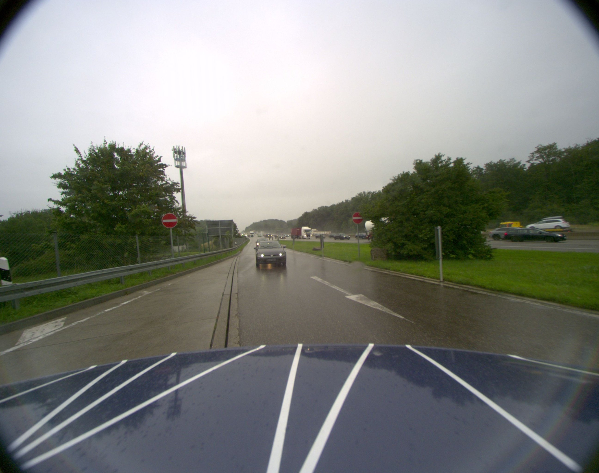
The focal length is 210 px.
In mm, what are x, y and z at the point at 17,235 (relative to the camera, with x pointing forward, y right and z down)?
(61047, -82129, -1024)

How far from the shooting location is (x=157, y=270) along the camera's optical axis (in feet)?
27.8

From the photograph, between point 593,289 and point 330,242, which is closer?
point 593,289

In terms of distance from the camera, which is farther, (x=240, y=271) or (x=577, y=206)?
(x=577, y=206)

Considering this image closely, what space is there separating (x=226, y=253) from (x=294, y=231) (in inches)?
2222

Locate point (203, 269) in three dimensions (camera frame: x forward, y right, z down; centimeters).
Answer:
(1198, -554, 175)

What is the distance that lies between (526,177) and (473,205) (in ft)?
328

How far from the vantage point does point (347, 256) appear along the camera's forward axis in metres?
15.5

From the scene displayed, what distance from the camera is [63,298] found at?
589cm

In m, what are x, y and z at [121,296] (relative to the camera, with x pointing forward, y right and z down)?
(6.34, -5.39, 1.75)

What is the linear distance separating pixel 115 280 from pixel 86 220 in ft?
32.5

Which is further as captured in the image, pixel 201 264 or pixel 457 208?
pixel 201 264

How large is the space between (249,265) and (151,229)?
7.10m

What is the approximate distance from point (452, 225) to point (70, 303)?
1362 cm

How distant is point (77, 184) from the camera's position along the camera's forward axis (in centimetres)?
1271

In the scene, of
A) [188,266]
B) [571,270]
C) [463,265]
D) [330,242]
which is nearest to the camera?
[571,270]

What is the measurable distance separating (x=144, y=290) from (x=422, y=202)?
12071 mm

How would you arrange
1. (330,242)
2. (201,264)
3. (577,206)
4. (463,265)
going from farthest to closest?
(577,206)
(330,242)
(201,264)
(463,265)

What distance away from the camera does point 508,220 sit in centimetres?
6360

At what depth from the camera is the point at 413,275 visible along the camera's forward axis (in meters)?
7.75

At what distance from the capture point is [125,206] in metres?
14.4

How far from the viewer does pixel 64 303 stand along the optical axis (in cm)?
561

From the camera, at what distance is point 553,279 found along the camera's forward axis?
627 cm
